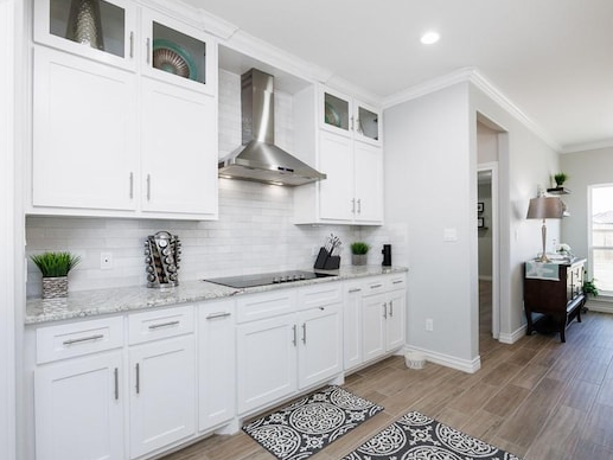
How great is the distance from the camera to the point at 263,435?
210 cm

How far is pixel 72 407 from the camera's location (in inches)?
62.0

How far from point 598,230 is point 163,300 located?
257 inches

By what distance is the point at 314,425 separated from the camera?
221cm

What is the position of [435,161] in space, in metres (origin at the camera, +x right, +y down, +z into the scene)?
(1.25, -0.66, 3.22)

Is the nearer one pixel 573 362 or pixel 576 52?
pixel 576 52

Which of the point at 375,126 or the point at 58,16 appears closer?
the point at 58,16

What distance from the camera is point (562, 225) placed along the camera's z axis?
560cm

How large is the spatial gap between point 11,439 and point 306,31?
9.10ft

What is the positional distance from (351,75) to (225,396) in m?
2.81

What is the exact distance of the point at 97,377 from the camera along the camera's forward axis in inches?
64.4

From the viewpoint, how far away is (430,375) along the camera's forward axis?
9.72 ft

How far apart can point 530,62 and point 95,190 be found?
3445mm

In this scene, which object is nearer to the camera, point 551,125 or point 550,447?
point 550,447

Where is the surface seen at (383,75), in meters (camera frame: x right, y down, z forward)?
(0.72, -1.43, 3.11)

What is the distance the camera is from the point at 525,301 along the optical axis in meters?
4.05

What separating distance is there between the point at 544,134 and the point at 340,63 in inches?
146

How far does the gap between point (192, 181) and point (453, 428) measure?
2331mm

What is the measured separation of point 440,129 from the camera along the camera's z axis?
3.18m

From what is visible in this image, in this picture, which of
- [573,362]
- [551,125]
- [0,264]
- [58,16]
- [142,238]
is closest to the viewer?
[0,264]

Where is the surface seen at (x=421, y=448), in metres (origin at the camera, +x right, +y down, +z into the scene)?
(0.68, 1.28, 1.95)

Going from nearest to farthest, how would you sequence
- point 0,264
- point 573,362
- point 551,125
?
1. point 0,264
2. point 573,362
3. point 551,125

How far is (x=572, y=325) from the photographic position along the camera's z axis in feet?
14.7
